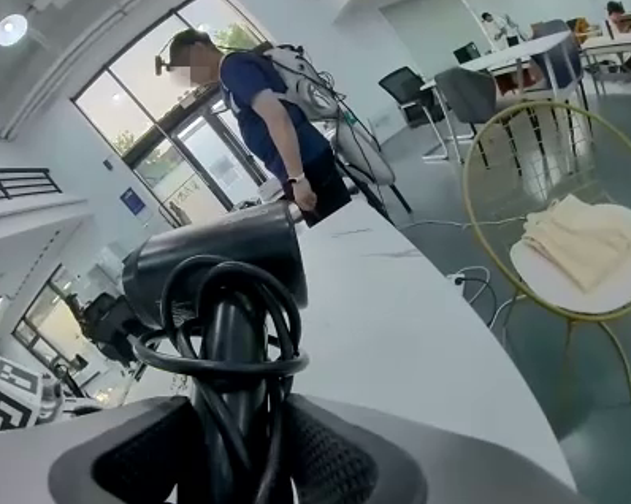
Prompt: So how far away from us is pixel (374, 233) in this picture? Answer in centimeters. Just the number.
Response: 46

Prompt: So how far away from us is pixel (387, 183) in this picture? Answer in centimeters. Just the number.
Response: 123

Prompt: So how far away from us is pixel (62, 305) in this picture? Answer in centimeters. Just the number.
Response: 320

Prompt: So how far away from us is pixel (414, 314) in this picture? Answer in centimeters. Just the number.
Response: 27

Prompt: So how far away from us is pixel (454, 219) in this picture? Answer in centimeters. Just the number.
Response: 171

